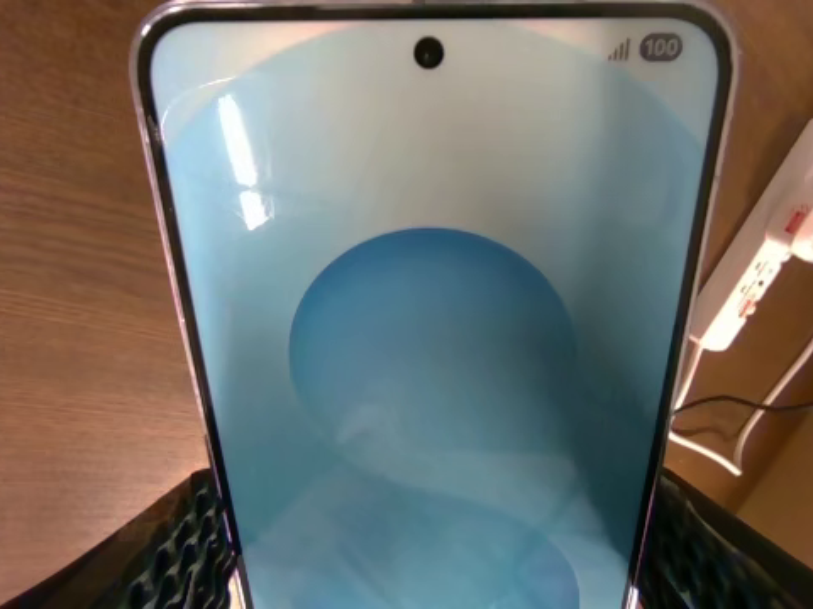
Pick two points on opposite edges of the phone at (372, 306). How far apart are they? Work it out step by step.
Physical size ≈ 7.2 cm
Edge pixels: (178, 306), (690, 306)
Size in pixels = 690 - 178 = 512 px
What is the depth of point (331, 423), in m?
0.084
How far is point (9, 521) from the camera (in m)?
0.266
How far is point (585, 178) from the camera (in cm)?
7.0
